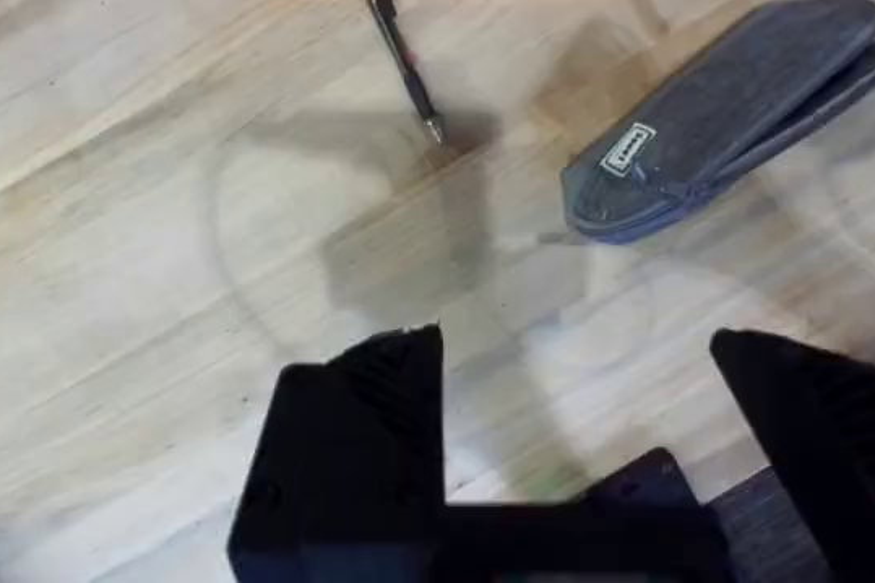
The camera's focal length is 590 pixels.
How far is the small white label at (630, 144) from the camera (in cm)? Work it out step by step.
True size ≈ 3.9 cm
Edges: (611, 171), (645, 125)
Size in the image = √((645 - 611)² + (171 - 125)²) = 57 px
Depth = focal length × true size / size in the image = 590 × 3.9 / 57 = 40.4 cm
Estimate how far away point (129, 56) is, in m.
0.399
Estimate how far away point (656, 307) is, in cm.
47.4
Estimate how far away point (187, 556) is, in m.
0.466
